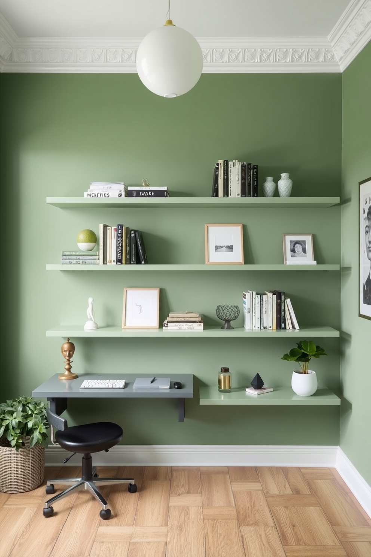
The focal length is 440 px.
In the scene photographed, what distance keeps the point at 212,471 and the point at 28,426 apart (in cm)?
127

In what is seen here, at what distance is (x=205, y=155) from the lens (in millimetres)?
3072

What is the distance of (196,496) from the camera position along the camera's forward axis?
2701 millimetres

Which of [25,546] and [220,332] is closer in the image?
[25,546]

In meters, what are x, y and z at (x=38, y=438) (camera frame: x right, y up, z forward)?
(-0.90, -0.98, 2.70)

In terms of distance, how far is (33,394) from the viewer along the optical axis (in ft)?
8.82

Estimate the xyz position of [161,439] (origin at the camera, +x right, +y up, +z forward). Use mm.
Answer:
(-168, -1138, 3125)

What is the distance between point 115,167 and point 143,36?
87 centimetres

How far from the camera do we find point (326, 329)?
9.62 ft

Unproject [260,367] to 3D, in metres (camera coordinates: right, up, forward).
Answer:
(0.53, -0.63, 3.11)

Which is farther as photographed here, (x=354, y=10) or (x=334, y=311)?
(x=334, y=311)

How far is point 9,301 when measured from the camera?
3.12 metres

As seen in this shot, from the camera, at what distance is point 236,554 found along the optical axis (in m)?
2.17

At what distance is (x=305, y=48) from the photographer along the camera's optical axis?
9.82ft

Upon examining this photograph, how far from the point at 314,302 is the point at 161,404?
4.25 ft

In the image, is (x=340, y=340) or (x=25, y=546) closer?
(x=25, y=546)

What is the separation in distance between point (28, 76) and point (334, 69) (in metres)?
2.11

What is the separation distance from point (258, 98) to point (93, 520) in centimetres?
286

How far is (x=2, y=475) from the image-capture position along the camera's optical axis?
9.03ft

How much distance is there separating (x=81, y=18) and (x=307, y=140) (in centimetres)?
166

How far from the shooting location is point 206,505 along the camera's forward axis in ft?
8.56
